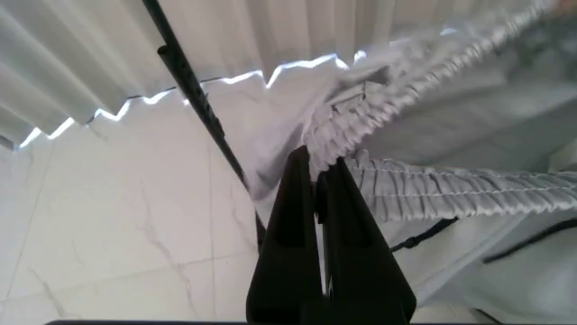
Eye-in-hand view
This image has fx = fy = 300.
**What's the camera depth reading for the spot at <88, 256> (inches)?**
about 44.2 in

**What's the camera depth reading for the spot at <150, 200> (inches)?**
about 47.6 in

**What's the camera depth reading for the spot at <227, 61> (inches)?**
about 54.5 in

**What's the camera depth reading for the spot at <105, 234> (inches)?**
about 45.8 in

